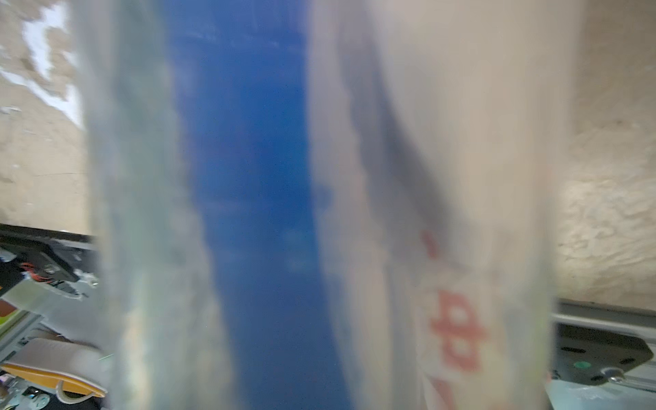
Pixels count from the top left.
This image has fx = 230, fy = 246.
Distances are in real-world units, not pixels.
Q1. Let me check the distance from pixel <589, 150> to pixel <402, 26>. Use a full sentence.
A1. The straight-line distance between pixel <589, 150> and pixel <402, 26> is 10.0cm.

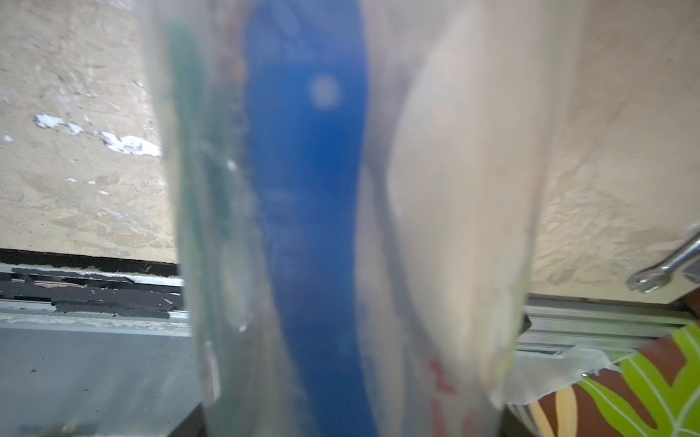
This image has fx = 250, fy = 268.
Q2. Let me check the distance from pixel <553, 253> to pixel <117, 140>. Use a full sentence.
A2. The straight-line distance between pixel <553, 253> and pixel <117, 140> is 30.0cm.

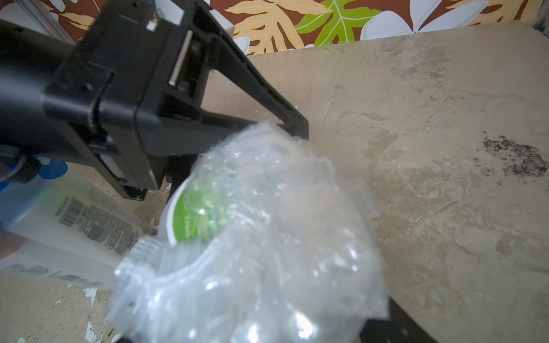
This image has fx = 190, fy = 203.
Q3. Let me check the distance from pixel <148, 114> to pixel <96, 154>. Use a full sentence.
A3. The straight-line distance between pixel <148, 114> and pixel <96, 154> is 4.0cm.

